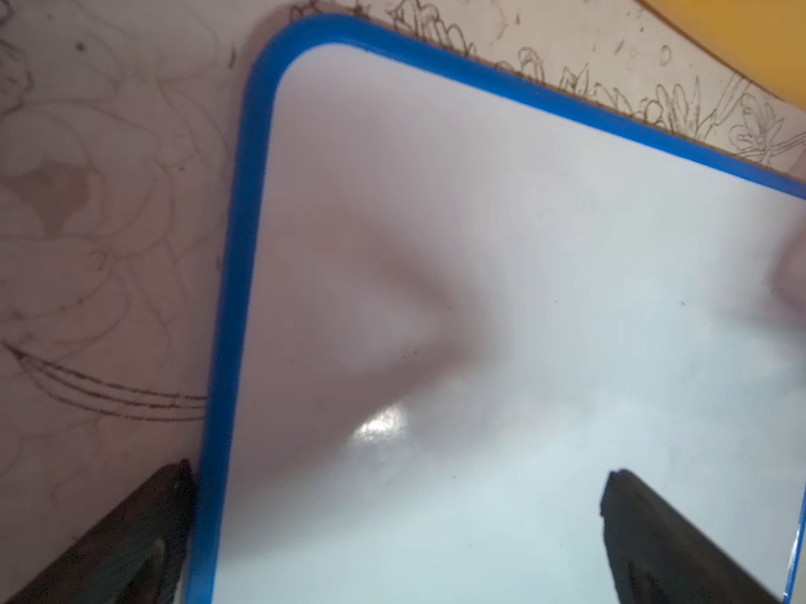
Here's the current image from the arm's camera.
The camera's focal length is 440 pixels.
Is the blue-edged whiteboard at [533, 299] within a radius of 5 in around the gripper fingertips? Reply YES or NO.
YES

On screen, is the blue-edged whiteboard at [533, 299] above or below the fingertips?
above

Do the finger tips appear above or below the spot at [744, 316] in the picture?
below

